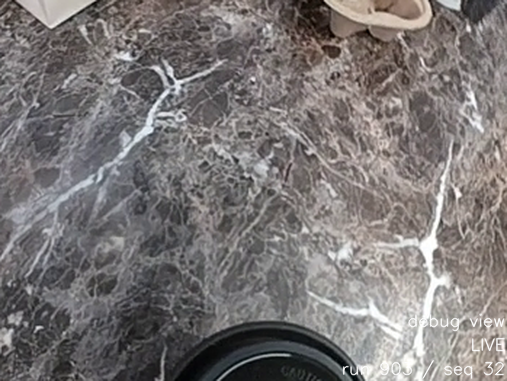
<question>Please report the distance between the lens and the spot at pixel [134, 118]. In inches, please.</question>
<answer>I'd say 13.5 in.</answer>
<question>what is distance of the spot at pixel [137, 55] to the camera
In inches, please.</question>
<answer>14.5 in.</answer>
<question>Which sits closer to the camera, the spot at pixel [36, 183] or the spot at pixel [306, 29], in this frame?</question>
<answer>It's the spot at pixel [36, 183].</answer>
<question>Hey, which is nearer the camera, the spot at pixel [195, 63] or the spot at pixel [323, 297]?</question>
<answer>the spot at pixel [323, 297]</answer>
